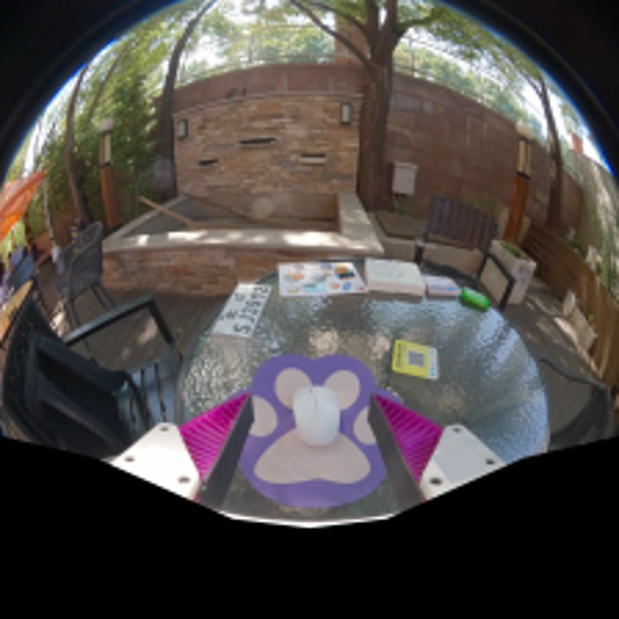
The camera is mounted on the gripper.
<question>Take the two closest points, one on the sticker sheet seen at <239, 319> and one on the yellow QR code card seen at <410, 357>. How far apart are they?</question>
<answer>0.271 m</answer>
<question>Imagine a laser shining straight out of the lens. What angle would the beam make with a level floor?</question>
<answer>38 deg</answer>
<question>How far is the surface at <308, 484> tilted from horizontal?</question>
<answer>0 deg</answer>
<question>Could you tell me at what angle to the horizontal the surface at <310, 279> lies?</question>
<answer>1 deg</answer>
